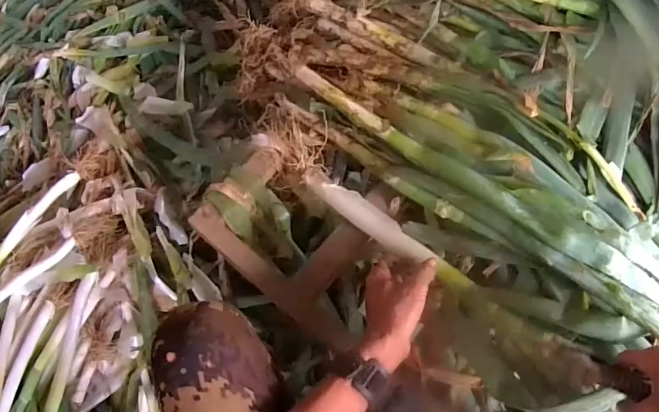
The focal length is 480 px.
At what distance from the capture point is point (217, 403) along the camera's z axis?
0.390 metres

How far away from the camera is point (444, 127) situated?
0.577m

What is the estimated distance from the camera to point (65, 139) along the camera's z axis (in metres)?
0.961

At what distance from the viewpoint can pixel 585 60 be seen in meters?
0.551

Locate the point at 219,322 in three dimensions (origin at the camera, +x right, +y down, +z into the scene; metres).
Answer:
(-0.102, 0.100, 0.415)

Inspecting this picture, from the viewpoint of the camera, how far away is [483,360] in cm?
50.4

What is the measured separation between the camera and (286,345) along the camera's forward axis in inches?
32.82

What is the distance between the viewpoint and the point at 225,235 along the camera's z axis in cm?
63.3

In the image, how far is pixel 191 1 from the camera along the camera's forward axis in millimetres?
1246

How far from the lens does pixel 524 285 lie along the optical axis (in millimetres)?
498
